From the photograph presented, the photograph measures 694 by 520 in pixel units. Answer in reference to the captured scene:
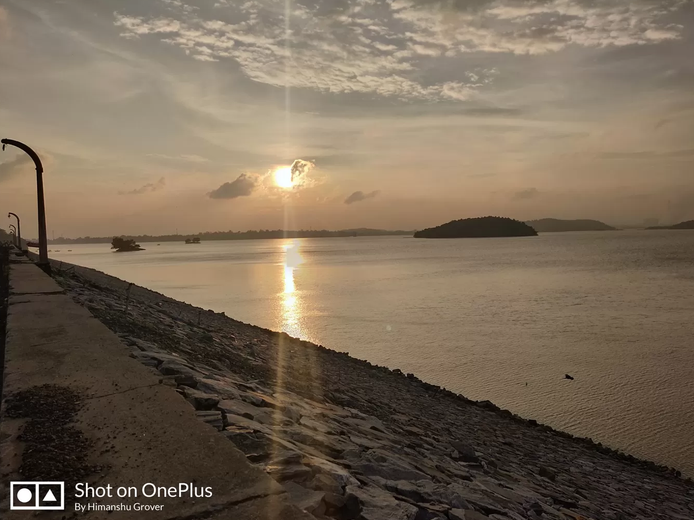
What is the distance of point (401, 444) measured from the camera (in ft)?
24.0

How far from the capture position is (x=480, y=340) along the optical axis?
2423cm

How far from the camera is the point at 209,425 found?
149 inches

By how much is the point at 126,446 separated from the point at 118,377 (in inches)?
66.9

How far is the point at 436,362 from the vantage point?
2007 centimetres

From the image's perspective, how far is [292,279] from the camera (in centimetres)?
6636

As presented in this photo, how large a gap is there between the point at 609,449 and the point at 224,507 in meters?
12.0

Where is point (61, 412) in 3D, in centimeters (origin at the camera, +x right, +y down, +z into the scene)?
(-256, 137, 392)

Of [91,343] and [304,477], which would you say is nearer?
[304,477]

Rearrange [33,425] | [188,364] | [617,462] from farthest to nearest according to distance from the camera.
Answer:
1. [617,462]
2. [188,364]
3. [33,425]

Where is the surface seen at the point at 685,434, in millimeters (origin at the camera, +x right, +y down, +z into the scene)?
(9759, 5041, 12592)

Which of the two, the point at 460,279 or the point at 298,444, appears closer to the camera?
the point at 298,444

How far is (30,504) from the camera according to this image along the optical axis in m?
2.71

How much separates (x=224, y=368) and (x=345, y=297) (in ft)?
114

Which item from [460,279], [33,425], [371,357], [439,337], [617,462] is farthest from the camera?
[460,279]

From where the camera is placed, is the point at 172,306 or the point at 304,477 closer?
the point at 304,477

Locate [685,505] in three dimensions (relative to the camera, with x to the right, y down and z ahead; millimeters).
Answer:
(6688, 4859, 8609)

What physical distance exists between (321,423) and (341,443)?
3.00ft

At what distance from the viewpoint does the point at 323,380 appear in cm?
1242

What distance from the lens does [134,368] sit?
17.0 ft

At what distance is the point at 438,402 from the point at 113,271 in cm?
7646

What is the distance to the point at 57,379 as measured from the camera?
468cm

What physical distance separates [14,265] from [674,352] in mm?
30454
